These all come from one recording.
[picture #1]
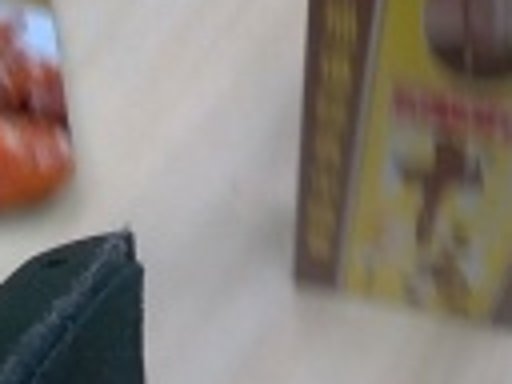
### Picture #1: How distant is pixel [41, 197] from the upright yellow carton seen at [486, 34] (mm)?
128mm.

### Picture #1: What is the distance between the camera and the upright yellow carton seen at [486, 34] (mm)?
142mm.

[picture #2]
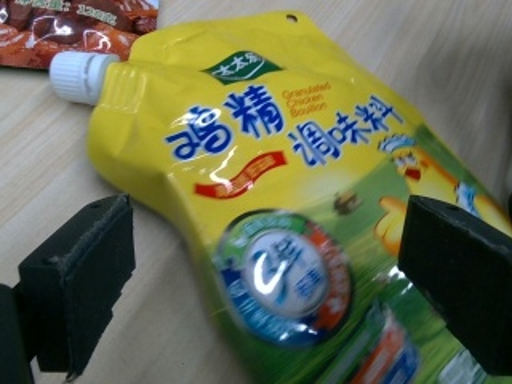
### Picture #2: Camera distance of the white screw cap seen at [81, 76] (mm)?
133mm.

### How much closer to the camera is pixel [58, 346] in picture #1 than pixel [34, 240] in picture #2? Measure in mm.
38mm.

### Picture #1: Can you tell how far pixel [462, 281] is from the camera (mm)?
195mm.

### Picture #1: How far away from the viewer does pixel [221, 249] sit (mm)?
219mm.

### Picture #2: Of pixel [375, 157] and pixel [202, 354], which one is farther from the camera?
Pixel [375, 157].

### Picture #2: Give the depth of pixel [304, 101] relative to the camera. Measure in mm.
140mm.

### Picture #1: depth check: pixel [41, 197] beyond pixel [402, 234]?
Yes.

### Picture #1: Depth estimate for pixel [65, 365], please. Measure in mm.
79mm.

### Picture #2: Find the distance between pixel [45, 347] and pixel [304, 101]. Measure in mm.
117mm.

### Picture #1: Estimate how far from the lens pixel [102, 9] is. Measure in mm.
273mm.

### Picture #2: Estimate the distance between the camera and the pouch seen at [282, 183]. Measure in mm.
120mm.

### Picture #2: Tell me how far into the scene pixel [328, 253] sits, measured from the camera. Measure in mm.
111mm.

